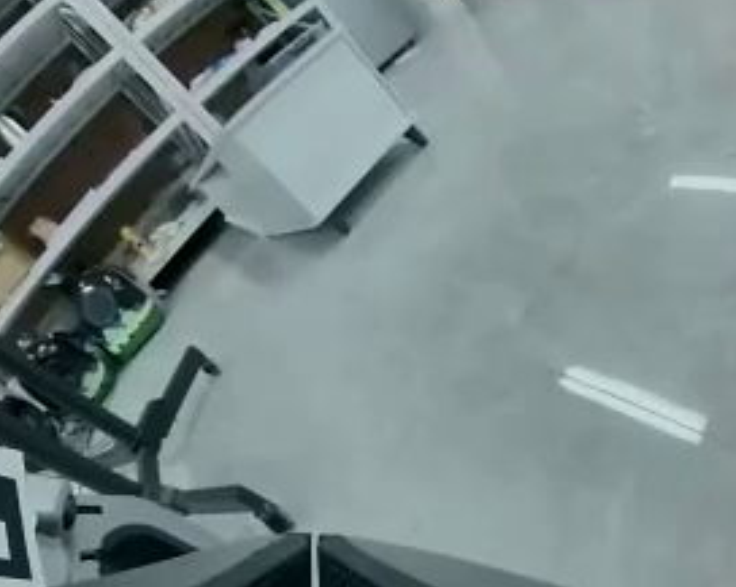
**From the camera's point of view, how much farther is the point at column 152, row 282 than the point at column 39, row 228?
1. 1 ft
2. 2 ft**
2. 2 ft

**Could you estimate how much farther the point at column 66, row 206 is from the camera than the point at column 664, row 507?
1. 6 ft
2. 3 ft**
1. 6 ft

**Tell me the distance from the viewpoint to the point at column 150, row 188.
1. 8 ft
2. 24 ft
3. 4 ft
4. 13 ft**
1. 8 ft

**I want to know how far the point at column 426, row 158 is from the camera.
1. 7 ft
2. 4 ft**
2. 4 ft

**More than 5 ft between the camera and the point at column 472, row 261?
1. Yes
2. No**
2. No

